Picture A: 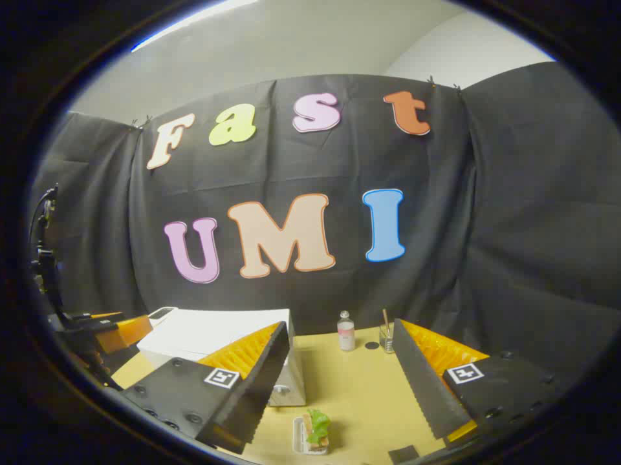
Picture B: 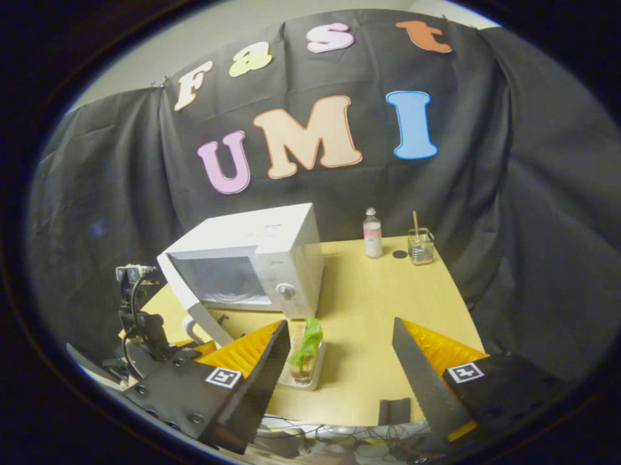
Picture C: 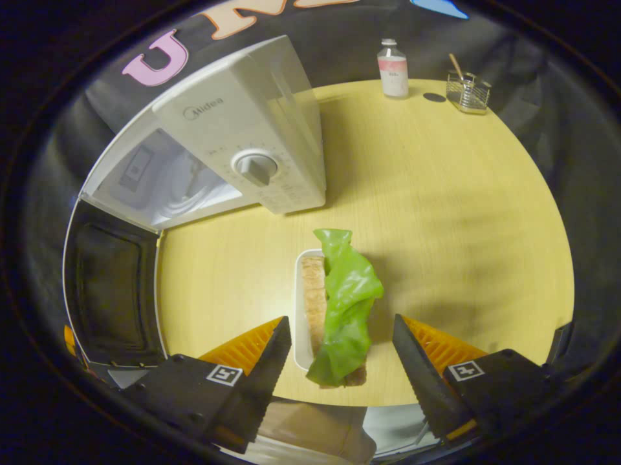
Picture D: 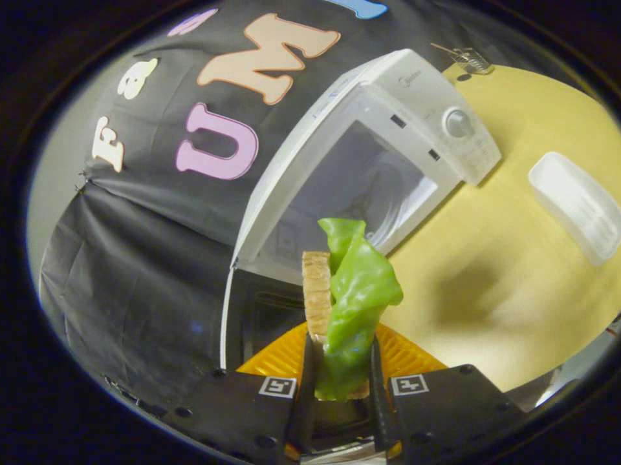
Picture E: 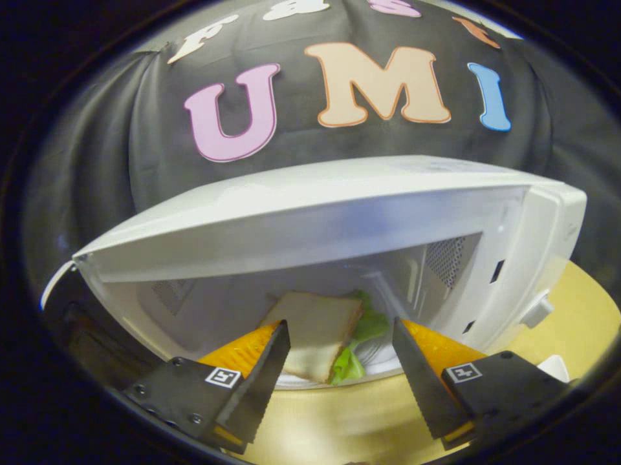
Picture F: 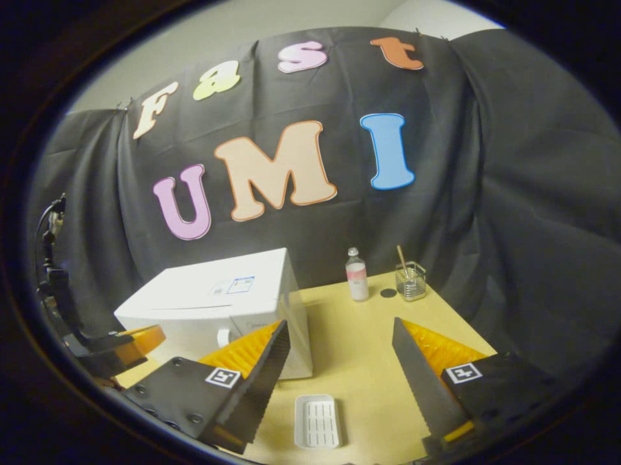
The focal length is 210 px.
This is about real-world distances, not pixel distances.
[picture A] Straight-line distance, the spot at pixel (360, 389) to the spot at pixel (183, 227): 907 millimeters.
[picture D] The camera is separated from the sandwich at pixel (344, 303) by 102 millimeters.
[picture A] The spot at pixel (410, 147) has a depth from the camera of 676 millimeters.
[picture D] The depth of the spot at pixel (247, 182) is 701 millimeters.
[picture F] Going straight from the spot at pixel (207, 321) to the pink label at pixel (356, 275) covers 434 millimeters.
